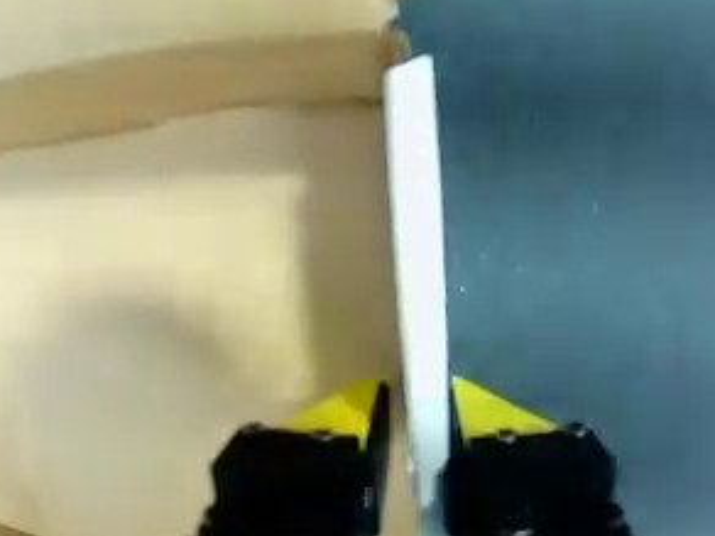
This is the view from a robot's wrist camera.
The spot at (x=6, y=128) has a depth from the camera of ten centimetres.
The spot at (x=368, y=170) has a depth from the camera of ten centimetres.
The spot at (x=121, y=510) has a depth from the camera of thirteen centimetres.
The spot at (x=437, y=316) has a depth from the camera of seven centimetres.
